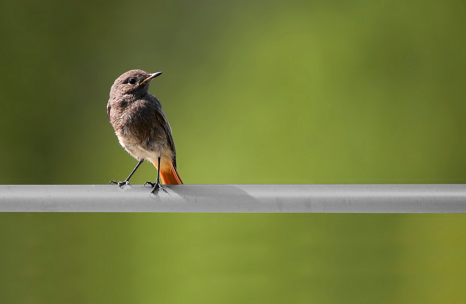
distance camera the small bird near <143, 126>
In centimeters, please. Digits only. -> 64.4
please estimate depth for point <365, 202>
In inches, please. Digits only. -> 19.5
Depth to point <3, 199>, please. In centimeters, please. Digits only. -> 50.7
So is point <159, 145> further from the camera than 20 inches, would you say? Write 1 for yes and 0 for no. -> 1
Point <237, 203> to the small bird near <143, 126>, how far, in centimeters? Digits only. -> 17.2
